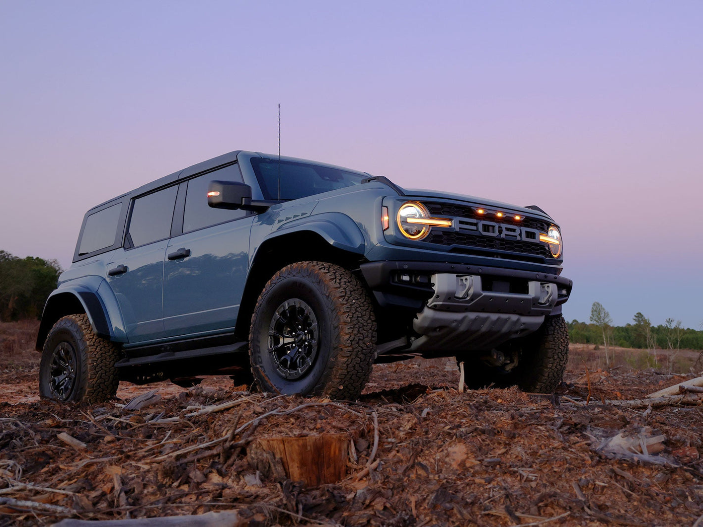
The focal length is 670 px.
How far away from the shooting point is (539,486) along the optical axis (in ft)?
9.79

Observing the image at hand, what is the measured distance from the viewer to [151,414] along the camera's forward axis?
14.8 ft

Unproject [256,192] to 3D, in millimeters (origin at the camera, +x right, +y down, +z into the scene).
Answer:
(-775, -581, 5441)

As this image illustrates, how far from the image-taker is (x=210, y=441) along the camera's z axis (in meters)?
3.58

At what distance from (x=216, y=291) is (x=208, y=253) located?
35 centimetres

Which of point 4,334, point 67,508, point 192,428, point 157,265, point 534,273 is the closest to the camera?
point 67,508

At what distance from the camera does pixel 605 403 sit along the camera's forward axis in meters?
4.87

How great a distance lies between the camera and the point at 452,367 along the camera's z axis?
43.0ft

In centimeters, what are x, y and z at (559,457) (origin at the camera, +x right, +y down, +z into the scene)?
(100, 94, 322)

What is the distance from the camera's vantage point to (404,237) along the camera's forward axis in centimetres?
441

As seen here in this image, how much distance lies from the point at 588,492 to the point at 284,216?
292 centimetres

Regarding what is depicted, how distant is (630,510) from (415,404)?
1744 millimetres

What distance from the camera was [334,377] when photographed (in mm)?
4253

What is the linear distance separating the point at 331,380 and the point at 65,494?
1.68 m

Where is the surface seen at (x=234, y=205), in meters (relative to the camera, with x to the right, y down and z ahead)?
(-0.89, -0.44, 5.08)

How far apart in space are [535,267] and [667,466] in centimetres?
214

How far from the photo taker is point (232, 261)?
17.6ft

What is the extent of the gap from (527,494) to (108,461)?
2159 millimetres

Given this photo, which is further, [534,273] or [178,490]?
[534,273]

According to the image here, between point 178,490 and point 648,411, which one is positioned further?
point 648,411

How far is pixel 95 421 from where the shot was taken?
459cm

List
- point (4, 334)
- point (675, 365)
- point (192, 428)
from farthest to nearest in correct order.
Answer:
point (4, 334) > point (675, 365) > point (192, 428)
